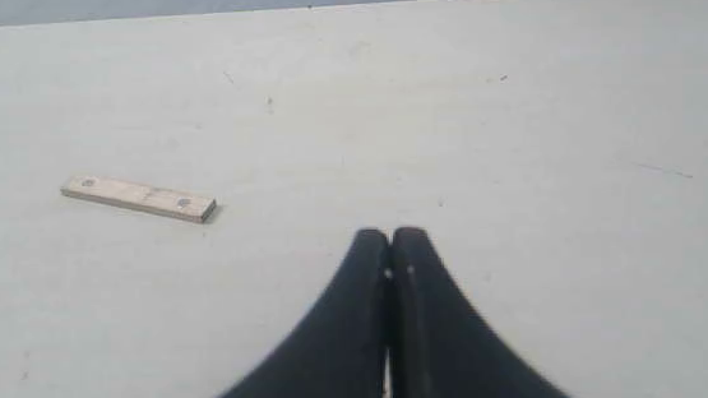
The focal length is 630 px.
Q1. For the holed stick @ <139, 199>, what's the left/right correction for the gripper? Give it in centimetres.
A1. Approximately 16.8 cm to the left.

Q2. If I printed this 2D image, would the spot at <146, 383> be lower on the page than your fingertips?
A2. Yes.

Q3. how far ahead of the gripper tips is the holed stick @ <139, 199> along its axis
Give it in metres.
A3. 0.277 m.

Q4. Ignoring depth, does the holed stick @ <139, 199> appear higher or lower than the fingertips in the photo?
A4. In the photo, the holed stick @ <139, 199> appears higher than the fingertips.

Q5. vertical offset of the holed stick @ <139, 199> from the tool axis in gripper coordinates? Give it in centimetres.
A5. Move 13.3 cm down.

